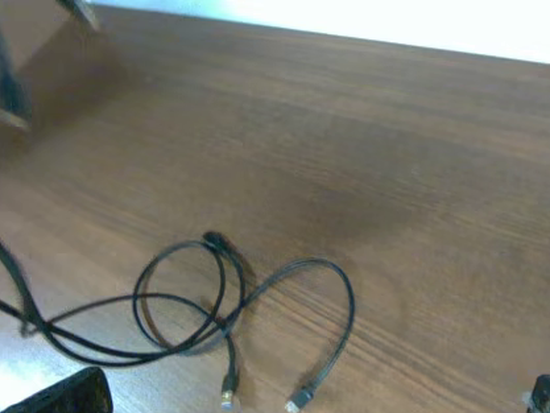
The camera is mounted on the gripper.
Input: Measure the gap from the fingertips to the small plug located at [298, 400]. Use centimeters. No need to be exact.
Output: Around 34 centimeters
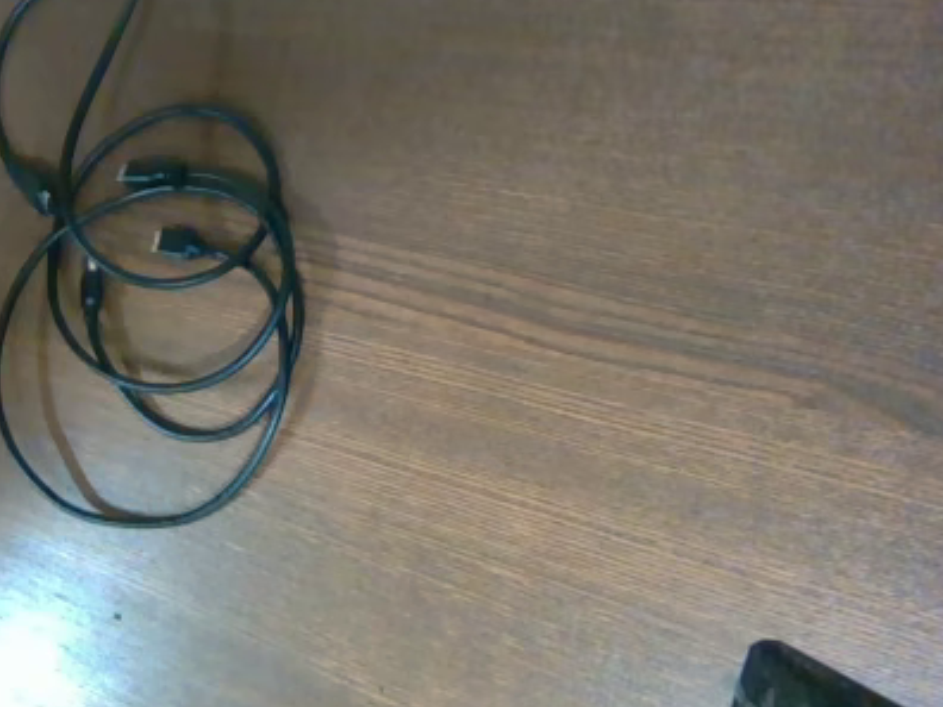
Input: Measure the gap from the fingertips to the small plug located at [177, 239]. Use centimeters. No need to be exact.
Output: Around 37 centimeters
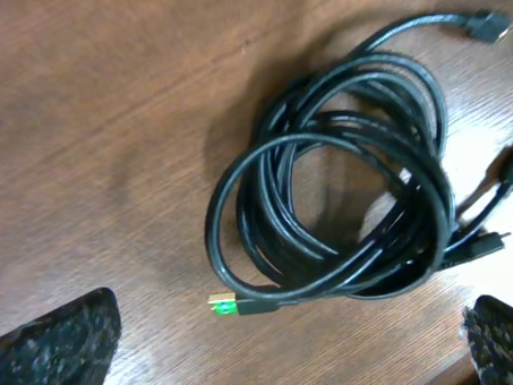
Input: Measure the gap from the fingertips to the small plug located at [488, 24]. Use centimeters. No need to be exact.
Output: Around 17 centimeters
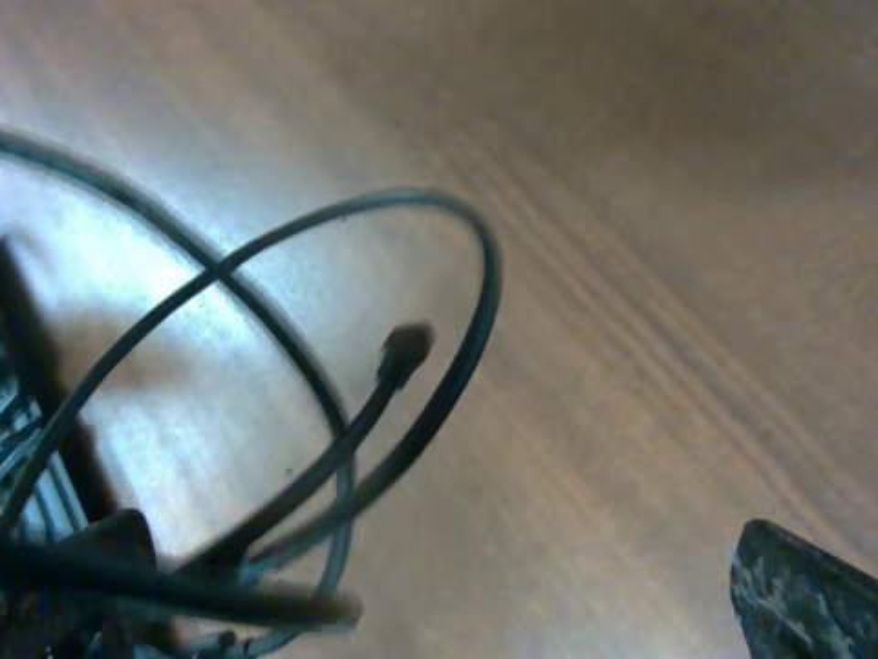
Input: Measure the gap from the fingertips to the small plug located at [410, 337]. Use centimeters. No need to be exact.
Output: Around 25 centimeters
